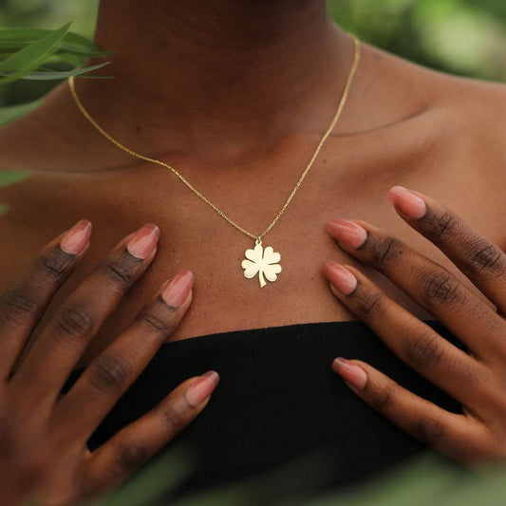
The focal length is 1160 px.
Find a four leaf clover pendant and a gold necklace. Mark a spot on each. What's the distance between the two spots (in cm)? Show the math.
Four leaf clover pendant: pixel (261, 263), depth ≈ 51.7 cm
Gold necklace: pixel (253, 255), depth ≈ 52.0 cm
Difference in the image plane ≈ 0.5 cm
Depth difference = 52.0 − 51.7 = 0.3 cm
Total distance = √(difference in the image plane² + depth difference²) = √(0.5² + 0.3²) = 0.6 cm
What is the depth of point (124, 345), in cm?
46.6
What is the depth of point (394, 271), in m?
0.488
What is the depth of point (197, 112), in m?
0.557
